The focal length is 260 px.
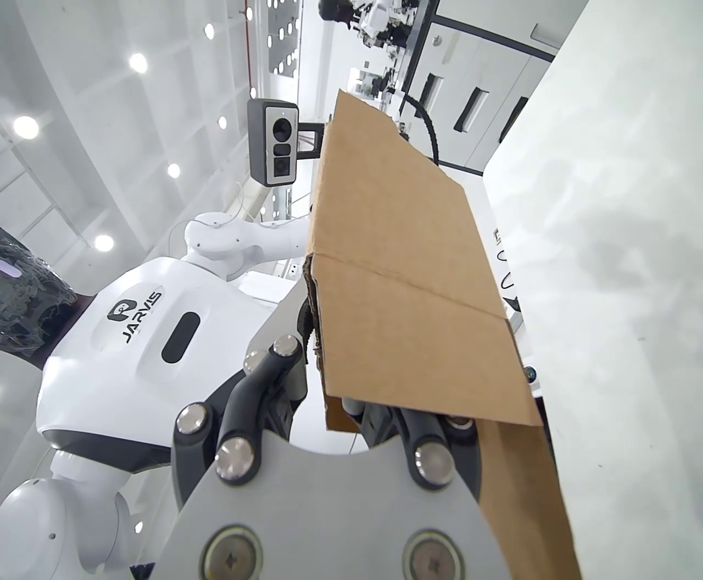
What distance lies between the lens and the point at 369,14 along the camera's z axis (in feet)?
4.393

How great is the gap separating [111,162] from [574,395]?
16.095ft

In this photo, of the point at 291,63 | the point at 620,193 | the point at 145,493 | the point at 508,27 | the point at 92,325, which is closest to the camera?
the point at 620,193

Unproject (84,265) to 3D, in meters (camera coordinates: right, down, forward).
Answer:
(-3.340, -0.276, 3.321)

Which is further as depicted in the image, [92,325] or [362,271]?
[92,325]

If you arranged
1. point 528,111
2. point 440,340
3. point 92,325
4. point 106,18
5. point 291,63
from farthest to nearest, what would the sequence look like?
1. point 291,63
2. point 106,18
3. point 528,111
4. point 92,325
5. point 440,340

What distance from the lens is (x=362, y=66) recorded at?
16.243 feet

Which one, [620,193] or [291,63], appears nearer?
[620,193]

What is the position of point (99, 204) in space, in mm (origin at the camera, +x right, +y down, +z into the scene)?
(-3204, -1094, 3373)

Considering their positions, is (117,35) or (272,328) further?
(117,35)

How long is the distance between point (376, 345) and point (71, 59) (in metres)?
4.693

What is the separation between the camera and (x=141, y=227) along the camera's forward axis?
4087 mm

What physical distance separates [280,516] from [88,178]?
458.4cm

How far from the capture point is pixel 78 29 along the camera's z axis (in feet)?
8.360

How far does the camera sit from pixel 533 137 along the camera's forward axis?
42.6cm

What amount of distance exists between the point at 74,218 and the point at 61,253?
45.5 cm

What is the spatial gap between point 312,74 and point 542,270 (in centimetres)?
677.2

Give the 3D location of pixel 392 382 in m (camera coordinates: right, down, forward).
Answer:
(0.013, 0.025, 0.067)

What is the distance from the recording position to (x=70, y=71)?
8.600ft

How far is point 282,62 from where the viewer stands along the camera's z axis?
543.4 centimetres

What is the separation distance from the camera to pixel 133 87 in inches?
135.54

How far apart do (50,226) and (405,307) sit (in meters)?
4.387

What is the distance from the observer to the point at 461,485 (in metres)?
0.053
